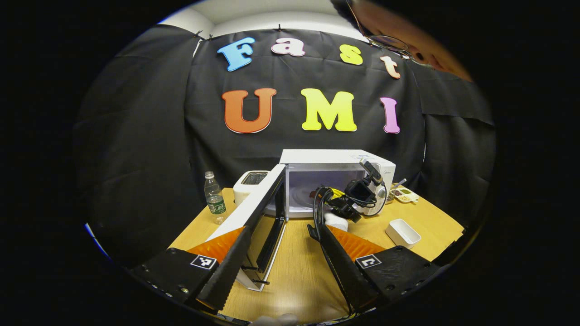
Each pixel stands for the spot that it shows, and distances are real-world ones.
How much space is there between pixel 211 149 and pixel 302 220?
2.064 ft

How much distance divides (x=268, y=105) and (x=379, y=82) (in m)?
0.81

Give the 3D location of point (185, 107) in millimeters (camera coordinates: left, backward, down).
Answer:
(596, -616, -379)

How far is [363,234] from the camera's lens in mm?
383

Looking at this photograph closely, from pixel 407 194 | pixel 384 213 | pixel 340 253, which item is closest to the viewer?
pixel 340 253

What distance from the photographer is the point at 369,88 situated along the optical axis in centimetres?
73.3

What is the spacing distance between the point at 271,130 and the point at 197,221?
2.020 feet

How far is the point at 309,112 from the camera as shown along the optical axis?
762mm

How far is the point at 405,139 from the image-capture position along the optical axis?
2.604ft

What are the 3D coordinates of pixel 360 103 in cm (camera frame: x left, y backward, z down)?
(-45.0, -76.1, -44.5)

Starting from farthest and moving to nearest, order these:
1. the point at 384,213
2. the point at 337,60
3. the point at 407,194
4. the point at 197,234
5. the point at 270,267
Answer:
the point at 337,60
the point at 407,194
the point at 384,213
the point at 197,234
the point at 270,267

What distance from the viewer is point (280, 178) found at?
0.36 m

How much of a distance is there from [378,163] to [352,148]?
435 millimetres

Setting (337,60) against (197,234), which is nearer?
(197,234)

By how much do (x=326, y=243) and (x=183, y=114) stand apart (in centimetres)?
89.9

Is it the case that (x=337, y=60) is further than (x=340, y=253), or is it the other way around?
(x=337, y=60)

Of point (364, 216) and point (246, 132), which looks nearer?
point (364, 216)

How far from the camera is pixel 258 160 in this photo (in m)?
0.78

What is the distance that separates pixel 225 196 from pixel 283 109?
60.4cm

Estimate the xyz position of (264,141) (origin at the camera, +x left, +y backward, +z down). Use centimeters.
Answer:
(13.1, -76.9, -14.7)

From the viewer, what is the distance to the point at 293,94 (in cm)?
73.0

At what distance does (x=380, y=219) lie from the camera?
17.36 inches

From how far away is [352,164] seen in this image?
0.42 meters
